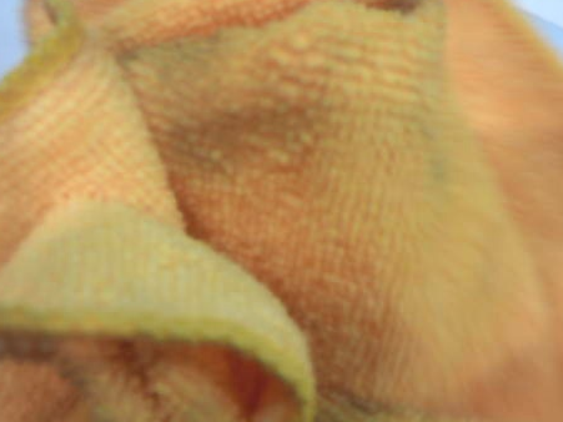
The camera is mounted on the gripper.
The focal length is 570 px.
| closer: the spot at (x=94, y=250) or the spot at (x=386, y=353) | The spot at (x=94, y=250) |
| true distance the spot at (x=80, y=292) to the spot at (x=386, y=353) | 0.049 m |
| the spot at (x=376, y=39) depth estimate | 0.086 m |
